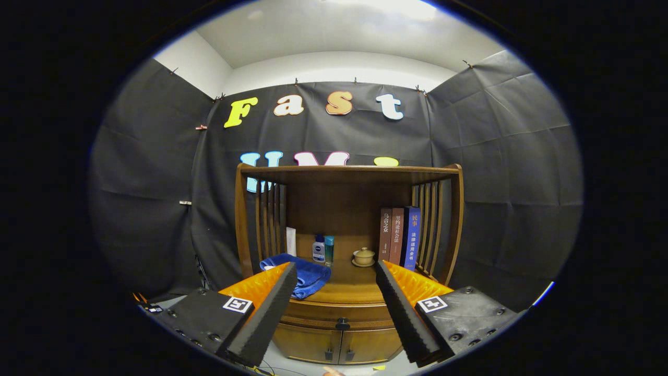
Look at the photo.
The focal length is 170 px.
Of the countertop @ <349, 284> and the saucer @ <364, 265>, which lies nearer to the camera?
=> countertop
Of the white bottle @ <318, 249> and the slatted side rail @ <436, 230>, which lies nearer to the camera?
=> slatted side rail
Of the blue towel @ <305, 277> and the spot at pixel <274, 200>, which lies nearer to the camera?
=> blue towel @ <305, 277>
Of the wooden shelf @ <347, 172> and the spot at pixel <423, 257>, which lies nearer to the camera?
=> wooden shelf @ <347, 172>
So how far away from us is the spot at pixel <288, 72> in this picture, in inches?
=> 46.5
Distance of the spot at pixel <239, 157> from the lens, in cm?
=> 107.8
